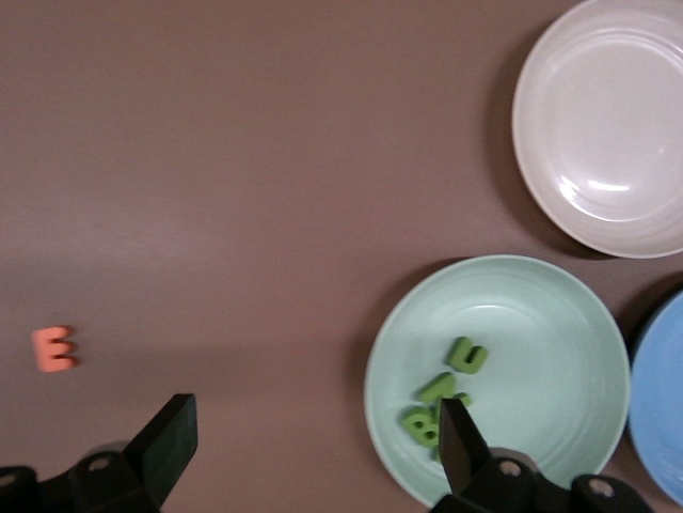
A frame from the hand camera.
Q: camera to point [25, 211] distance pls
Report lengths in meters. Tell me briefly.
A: Maybe 0.302 meters.
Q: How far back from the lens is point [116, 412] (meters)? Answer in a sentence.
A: I'd say 0.310 meters.
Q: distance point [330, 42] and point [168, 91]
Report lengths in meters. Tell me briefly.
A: 0.128 meters or so.
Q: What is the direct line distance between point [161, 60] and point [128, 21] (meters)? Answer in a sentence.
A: My estimate is 0.036 meters.
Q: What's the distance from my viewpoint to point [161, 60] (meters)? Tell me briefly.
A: Estimated at 0.306 meters.
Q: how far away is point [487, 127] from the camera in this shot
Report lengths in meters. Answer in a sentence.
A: It's 0.323 meters away.
